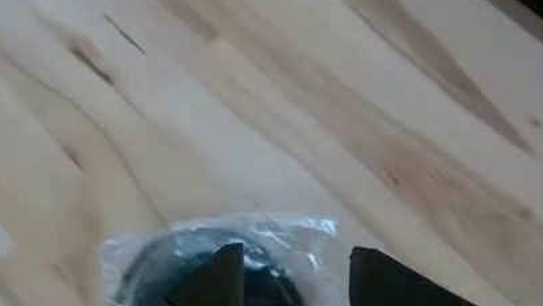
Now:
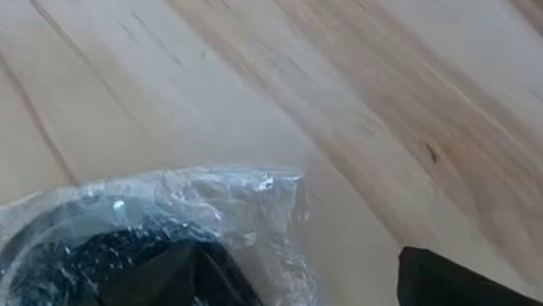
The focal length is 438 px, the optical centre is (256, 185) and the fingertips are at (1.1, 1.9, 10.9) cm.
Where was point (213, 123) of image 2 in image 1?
[252, 173]
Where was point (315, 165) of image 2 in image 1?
[321, 195]
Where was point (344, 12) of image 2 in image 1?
[326, 91]
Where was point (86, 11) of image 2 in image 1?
[164, 106]
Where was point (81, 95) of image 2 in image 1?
[164, 161]
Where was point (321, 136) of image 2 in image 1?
[321, 175]
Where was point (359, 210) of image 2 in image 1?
[354, 225]
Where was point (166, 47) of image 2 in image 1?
[216, 125]
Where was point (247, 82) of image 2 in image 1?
[270, 144]
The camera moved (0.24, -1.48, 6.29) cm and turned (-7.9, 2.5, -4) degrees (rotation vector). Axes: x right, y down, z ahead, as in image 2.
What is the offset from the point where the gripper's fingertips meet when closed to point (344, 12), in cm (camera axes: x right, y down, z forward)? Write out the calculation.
Same point in image 1: (326, 91)
Lens distortion: small
Corrected for the turn = (326, 91) rotated by (7.9, -2.5, 4) degrees = (318, 31)
Disparity in x = 318 - 344 = -26 px
Pixels from centre = 318 - 256 = 62 px
Depth = (focal length * move right - pixels from centre * move ahead) / disparity = (438 * 0.24 - 62 * 6.29) / (-26) = (105.12 - 389.98) / (-26) = -284.86 / (-26) = 11.0 cm
Right of the camera = (x - centre x) * depth / focal length = (344 - 256) * 11.0 / 438 = 2.2 cm
Down from the camera = (y - centre y) * depth / focal length = (12 - 185) * 11.0 / 438 = -4.3 cm
From the fingertips = (right, down, depth) - fingertips = (2.2, -4.3, 11.0) - (1.1, 1.9, 10.9) = (1.1, -6.2, 0.1) cm
If I closed now, would that point be between the fingertips? no
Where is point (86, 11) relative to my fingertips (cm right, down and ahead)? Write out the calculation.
Same point in image 1: (164, 106)
Lens distortion: small
Corrected for the turn = (164, 106) rotated by (7.9, -2.5, 4) degrees = (148, 33)
Disparity in x = 148 - 86 = 62 px
Pixels from centre = 148 - 256 = -108 px
Depth = (focal length * move right - pixels from centre * move ahead) / disparity = (438 * 0.24 - (-108) * 6.29) / 62 = (105.12 - (-679.32)) / 62 = 784.44 / 62 = 12.7 cm
Right of the camera = (x - centre x) * depth / focal length = (86 - 256) * 12.7 / 438 = -4.9 cm
Down from the camera = (y - centre y) * depth / focal length = (11 - 185) * 12.7 / 438 = -5.0 cm
From the fingertips = (right, down, depth) - fingertips = (-4.9, -5.0, 12.7) - (1.1, 1.9, 10.9) = (-6.0, -6.9, 1.8) cm
If I closed now, would that point be between the fingertips? no
